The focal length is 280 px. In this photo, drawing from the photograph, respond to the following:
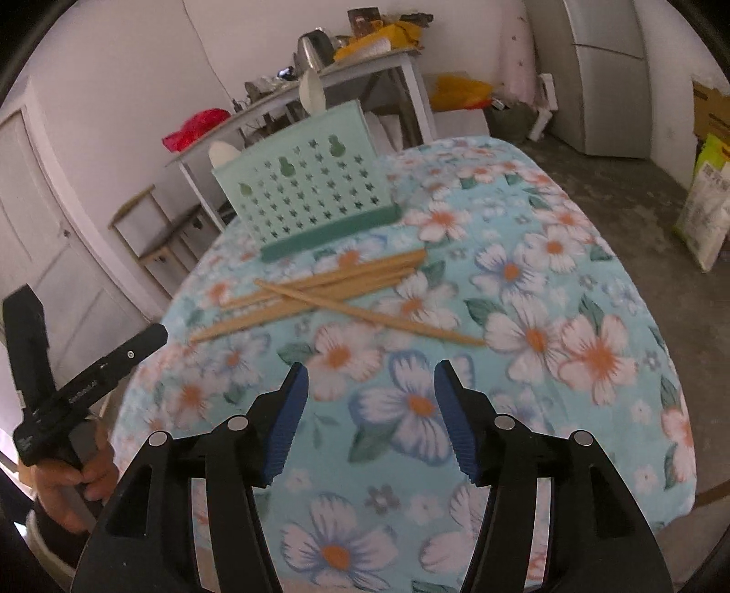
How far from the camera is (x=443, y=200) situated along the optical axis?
287mm

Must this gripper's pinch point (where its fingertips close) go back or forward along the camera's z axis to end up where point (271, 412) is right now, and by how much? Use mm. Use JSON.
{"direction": "back", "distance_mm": 50}

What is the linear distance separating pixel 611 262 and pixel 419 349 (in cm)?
19.0

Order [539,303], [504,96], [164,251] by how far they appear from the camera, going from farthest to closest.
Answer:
[504,96] > [164,251] > [539,303]

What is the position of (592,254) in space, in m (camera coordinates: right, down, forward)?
(0.192, -0.040, 0.188)

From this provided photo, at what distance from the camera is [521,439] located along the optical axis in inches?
2.53

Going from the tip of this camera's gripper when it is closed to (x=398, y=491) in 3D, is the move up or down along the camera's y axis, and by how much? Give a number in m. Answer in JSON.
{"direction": "down", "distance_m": 0.060}

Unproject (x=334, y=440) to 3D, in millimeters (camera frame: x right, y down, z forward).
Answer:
(-22, 82, 147)

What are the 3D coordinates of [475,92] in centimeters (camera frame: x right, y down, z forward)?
(64.9, -131.7, 133.5)

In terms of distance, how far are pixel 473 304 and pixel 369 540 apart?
16.1 cm

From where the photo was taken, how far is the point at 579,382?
0.130 meters

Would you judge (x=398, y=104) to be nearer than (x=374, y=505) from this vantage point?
No

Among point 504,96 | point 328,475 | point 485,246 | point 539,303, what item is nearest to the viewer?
point 328,475

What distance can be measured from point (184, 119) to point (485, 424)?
2.340 metres

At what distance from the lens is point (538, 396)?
0.438 feet

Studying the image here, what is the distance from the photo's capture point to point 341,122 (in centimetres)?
22.5

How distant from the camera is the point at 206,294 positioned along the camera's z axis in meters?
0.318

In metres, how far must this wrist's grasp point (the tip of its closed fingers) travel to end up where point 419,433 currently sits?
0.044

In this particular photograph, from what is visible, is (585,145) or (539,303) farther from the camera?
(585,145)

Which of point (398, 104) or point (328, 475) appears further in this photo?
point (398, 104)

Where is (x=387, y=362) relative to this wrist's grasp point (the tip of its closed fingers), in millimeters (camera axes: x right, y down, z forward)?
(8, 4, 47)

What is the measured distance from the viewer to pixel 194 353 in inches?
9.55

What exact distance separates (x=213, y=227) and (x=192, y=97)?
1221mm

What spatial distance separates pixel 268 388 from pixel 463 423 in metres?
0.158

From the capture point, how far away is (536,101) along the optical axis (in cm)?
130.9

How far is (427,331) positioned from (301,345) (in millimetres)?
98

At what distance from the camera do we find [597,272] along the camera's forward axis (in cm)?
17.4
